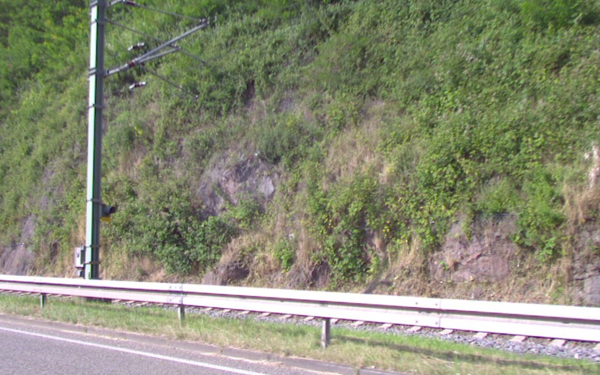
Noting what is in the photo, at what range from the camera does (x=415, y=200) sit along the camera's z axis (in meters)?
16.3

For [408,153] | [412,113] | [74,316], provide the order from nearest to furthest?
[74,316] < [408,153] < [412,113]

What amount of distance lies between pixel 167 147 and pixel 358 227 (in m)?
10.1

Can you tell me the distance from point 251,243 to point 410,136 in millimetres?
6340

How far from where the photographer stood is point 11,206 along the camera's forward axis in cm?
2847

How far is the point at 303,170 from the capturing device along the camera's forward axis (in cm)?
1950

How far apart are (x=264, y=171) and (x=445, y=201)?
739 centimetres

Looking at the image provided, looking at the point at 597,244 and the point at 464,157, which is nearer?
the point at 597,244

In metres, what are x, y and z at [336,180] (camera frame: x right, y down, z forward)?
(1.13, -0.18, 18.79)

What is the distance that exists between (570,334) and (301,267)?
1320 centimetres

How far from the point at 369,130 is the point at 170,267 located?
883 centimetres

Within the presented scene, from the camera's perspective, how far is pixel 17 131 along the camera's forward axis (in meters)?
31.8

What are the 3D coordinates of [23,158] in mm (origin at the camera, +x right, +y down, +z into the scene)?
(-15083, -1599, 29713)

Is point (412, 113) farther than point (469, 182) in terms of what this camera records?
Yes

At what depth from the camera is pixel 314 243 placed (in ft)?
60.5

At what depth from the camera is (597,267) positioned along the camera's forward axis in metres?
13.4

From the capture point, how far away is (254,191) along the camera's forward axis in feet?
69.5

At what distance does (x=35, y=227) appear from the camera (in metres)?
26.6

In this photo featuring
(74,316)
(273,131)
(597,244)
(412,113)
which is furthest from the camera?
(273,131)

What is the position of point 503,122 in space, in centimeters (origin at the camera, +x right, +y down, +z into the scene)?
(522, -160, 1568)

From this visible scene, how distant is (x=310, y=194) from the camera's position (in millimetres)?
19069

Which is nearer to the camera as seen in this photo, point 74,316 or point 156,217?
point 74,316

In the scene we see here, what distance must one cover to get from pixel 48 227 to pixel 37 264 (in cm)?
181
